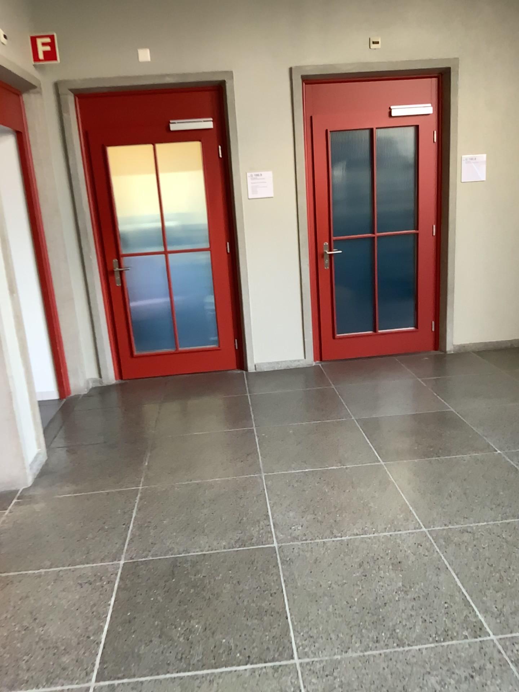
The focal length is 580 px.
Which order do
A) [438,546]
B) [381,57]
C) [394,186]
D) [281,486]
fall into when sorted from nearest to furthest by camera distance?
[438,546], [281,486], [381,57], [394,186]

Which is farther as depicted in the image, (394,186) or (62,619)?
(394,186)

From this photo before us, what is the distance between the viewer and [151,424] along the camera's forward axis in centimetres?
409

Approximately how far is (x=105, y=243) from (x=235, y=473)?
2505mm

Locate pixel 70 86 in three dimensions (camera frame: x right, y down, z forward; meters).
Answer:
(-1.48, -2.01, 4.51)

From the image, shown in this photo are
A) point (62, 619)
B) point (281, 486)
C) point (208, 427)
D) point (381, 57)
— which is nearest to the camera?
point (62, 619)

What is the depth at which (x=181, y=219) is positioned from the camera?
490cm

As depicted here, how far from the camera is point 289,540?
2.63 metres

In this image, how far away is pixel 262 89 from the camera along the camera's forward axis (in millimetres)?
4617

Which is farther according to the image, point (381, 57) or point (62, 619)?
point (381, 57)

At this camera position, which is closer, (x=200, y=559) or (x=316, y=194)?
(x=200, y=559)

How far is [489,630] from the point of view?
80.6 inches

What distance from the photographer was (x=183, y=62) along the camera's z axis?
4.51 metres

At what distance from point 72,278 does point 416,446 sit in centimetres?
302

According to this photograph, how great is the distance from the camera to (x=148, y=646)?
2074mm

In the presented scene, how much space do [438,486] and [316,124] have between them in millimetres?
3145

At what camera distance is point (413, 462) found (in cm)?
330

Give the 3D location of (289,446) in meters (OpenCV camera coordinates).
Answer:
(0.18, 0.63, 3.60)

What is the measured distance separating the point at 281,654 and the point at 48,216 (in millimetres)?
3720

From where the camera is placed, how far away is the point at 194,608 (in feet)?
7.37

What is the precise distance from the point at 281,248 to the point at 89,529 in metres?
2.89

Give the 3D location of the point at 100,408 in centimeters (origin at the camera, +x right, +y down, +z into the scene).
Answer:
(-125, 50, 450)

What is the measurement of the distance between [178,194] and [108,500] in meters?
2.72
